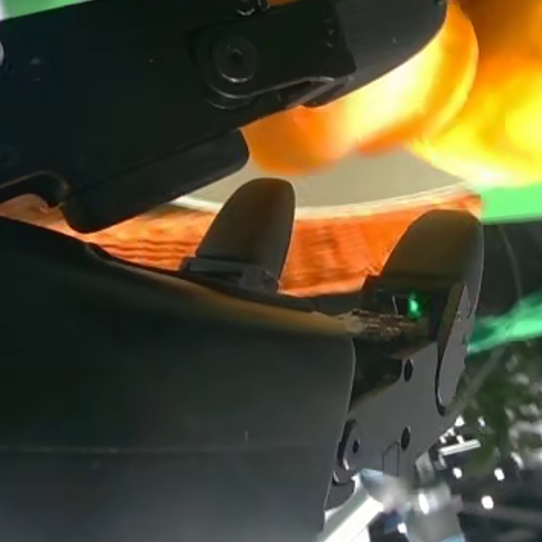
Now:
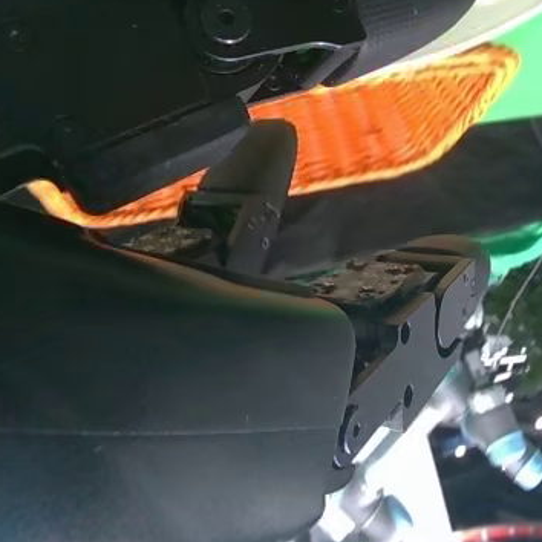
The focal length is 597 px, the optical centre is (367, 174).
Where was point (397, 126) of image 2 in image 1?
[355, 236]
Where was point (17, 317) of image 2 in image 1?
on the gripper
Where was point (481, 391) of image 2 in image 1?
[425, 489]
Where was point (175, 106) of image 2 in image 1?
on the gripper
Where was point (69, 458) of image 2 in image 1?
on the gripper
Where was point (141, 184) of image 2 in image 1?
on the gripper
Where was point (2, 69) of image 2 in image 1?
on the gripper
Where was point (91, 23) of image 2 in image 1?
on the gripper
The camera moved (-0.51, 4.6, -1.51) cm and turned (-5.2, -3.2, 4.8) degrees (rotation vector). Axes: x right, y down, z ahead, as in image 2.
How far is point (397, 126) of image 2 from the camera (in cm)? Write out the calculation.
Same point in image 1: (355, 236)
Lens distortion: small
With the camera's turn undone = (355, 236) rotated by (5.2, 3.2, -4.8) degrees = (391, 181)
Parallax in y = 181 − 126 = 55 px
Pixels from centre = 181 − 174 = 7 px
Depth = (focal length × move down − pixels from centre × move ahead) ÷ parallax = (597 × 4.6 − 7 × (-1.51)) ÷ 55 = (2746.2 − (-10.57)) ÷ 55 = 2756.77 ÷ 55 = 50.1 cm
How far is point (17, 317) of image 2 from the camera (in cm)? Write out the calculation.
Same point in image 1: it moves with the camera, so can't triangulate
Depth by eye ≈ 5.1 cm
